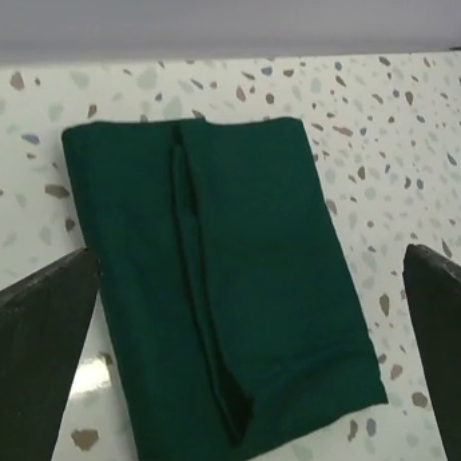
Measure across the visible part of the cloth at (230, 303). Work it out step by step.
Physical size ~ 30.7 cm
Edge pixels: (185, 120), (267, 449)
Size in the image = sqrt((267 - 185)**2 + (449 - 120)**2) = 339 px
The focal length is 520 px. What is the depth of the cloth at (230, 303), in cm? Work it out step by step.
Depth = focal length * physical size / size in the image = 520 * 30.7 / 339 = 47.1 cm
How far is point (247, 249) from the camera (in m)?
0.489
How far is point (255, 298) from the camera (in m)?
0.474
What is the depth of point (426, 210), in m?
0.679
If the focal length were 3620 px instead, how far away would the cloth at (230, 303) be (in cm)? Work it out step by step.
Depth = focal length * physical size / size in the image = 3620 * 30.7 / 339 = 327.8 cm
